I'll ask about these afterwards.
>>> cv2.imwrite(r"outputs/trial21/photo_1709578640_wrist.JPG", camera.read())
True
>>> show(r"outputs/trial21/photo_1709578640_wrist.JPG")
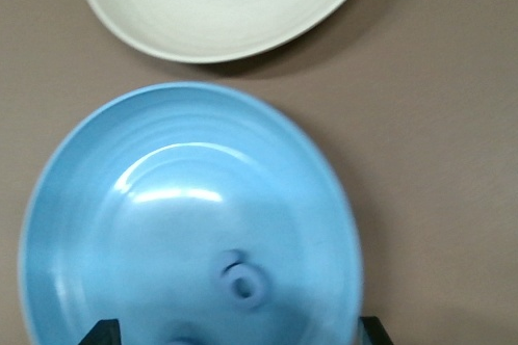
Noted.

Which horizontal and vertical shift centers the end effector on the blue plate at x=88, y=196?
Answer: 9.5 centimetres to the left and 3.9 centimetres up
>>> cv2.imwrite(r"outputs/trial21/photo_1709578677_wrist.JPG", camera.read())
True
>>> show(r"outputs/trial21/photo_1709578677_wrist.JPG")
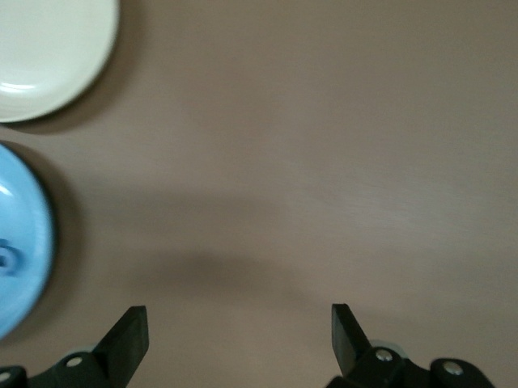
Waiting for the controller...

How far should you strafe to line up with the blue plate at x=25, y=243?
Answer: 20.4 centimetres to the left
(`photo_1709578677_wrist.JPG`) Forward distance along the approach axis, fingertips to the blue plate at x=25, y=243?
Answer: around 12.3 centimetres
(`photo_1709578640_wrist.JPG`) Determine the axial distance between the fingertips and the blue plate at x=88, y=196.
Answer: around 8.1 centimetres
